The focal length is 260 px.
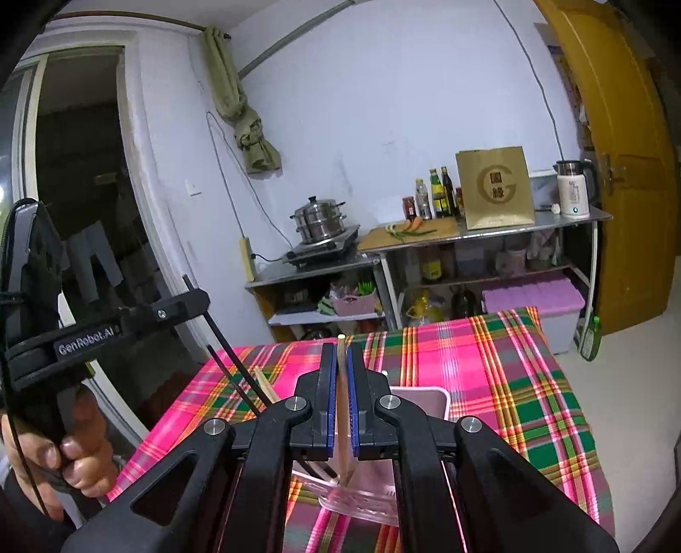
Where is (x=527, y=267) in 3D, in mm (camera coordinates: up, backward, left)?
(95, -1123, -996)

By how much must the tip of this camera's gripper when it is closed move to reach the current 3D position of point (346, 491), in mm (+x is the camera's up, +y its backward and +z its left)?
(-134, -38, -5)

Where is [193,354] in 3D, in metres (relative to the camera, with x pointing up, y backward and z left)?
(-0.563, -1.856, 1.186)

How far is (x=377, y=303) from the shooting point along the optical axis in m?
1.200

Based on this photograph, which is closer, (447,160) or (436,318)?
(447,160)

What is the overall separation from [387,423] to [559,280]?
59.50 inches

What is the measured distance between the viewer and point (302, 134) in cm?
138.1

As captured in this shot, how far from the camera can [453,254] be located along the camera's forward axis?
1284 mm

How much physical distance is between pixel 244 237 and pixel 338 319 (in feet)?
2.158

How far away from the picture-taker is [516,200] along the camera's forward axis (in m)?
0.797

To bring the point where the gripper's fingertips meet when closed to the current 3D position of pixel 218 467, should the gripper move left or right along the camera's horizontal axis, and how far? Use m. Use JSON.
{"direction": "left", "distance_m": 0.033}

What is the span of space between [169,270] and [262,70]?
4.551 ft

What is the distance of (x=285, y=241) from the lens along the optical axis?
5.619ft

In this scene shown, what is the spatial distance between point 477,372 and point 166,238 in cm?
125.4

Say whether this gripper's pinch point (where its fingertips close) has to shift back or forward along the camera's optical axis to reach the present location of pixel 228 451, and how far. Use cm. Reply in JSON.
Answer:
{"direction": "back", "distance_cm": 6.9}

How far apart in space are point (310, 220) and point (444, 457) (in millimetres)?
1270

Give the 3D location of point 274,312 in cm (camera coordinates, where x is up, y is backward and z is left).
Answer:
(-15.8, -149.2, 37.6)

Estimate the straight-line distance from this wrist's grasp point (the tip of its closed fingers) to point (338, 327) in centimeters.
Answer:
144.9

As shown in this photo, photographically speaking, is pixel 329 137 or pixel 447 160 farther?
pixel 329 137

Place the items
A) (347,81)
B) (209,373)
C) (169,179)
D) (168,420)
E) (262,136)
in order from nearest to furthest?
1. (168,420)
2. (209,373)
3. (169,179)
4. (347,81)
5. (262,136)

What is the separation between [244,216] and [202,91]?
0.836m

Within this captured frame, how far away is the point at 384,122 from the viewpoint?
1.216 meters

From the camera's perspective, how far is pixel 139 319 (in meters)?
0.105

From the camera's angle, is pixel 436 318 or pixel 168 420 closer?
pixel 168 420

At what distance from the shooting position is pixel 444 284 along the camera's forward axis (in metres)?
1.331

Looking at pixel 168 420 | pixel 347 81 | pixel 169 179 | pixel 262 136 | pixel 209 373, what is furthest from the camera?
pixel 262 136

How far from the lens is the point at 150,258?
94.41 inches
